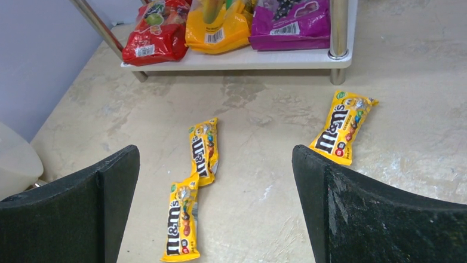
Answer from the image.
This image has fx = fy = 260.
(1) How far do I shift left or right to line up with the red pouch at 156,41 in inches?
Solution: 4.9 left
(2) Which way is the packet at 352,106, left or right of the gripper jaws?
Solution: right
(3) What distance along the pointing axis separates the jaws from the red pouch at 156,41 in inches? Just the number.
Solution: 14.9
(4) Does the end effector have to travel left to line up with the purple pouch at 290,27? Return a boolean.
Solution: false
